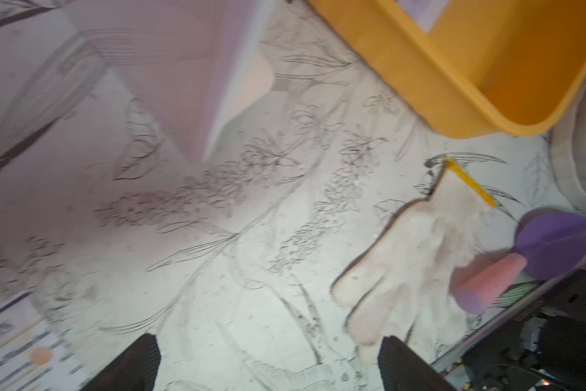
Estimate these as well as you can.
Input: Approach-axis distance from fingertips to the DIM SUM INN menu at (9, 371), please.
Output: ~5.4 centimeters
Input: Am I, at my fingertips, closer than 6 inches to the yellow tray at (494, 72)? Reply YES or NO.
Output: NO
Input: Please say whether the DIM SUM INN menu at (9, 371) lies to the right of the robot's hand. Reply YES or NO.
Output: NO
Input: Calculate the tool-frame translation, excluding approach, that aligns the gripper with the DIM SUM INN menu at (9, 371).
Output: left by 20.4 centimeters and down by 10.3 centimeters
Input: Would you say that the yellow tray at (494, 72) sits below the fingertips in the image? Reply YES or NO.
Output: NO
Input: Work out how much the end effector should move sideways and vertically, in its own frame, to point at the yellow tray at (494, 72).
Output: right by 24.6 centimeters and up by 9.5 centimeters
